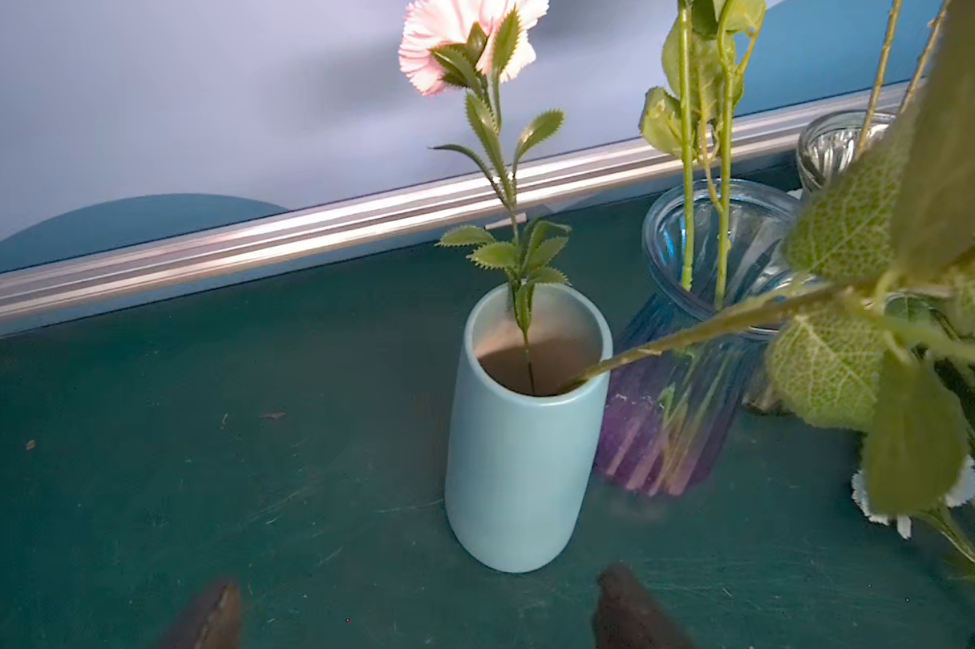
[request] What's the lateral misalignment of the pink carnation relative to the jaws?
a) right by 1 in
b) left by 1 in
[reply] a
[request] What's the lateral misalignment of the light blue ceramic vase relative to the jaws?
a) left by 2 in
b) right by 2 in
[reply] b
[request] Does the TCP fall short of the pink carnation after 5.4 in along its heading?
a) No
b) Yes
[reply] b
[request] As seen by the hand camera, should the hand move up or down to line up on the pink carnation?
a) up
b) down
[reply] a
[request] Would a 8 in advance of the TCP along its approach vector fall short of the light blue ceramic vase?
a) Yes
b) No
[reply] b
